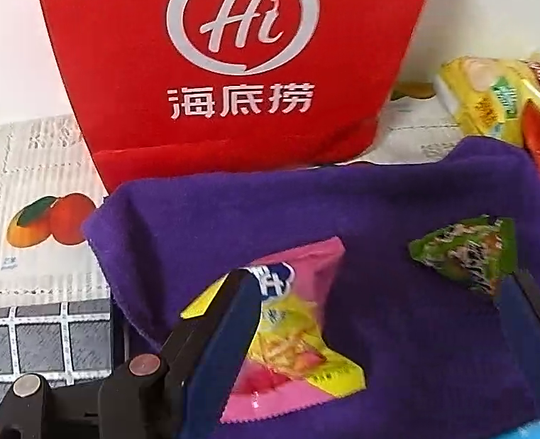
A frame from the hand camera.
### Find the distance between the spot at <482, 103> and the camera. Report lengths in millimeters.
360 millimeters.

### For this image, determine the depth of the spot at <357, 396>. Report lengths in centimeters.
24.9 centimeters.

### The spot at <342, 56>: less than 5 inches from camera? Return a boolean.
False

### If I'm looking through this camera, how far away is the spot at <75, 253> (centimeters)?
30.8 centimeters.

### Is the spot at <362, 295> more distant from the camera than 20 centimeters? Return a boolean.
True

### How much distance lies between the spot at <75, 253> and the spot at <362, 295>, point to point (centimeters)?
21.4 centimeters.

